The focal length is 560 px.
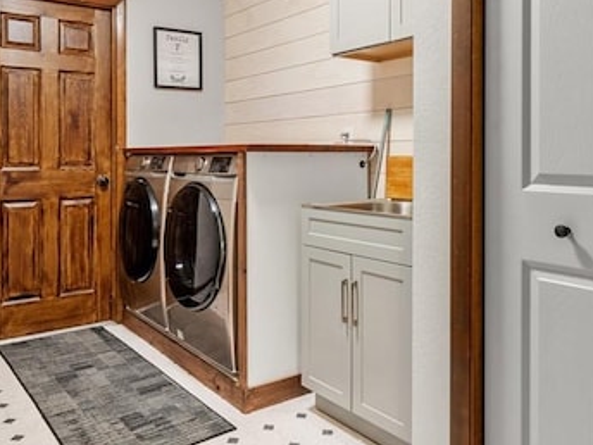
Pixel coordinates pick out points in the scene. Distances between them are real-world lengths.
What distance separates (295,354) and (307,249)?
0.54 m

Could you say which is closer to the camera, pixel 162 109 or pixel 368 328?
pixel 368 328

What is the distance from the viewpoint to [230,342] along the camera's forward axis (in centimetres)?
257

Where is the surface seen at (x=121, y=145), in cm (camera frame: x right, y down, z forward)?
(-118, -52, 369)

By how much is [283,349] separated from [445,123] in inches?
56.4

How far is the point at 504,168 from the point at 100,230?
2888mm

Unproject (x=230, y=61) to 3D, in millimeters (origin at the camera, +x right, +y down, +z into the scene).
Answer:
(-501, -1215, 4104)

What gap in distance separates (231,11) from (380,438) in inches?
122

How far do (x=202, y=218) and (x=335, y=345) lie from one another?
0.87 m

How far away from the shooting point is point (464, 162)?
5.05 feet

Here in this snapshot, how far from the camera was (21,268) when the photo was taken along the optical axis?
11.3 feet

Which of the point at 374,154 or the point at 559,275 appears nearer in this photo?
the point at 559,275

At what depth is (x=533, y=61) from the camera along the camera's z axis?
1426mm

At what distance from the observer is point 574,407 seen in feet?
4.69

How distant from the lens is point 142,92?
378cm

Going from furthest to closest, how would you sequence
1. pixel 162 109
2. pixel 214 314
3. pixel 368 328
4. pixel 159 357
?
pixel 162 109 → pixel 159 357 → pixel 214 314 → pixel 368 328

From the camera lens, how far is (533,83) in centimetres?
143

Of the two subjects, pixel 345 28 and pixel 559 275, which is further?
pixel 345 28

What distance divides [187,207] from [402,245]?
48.5 inches

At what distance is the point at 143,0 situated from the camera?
3.74 metres

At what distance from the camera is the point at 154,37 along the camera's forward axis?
3.80m

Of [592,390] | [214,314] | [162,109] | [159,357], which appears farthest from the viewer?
[162,109]

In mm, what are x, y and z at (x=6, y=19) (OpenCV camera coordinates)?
(-1774, -1237, 3260)
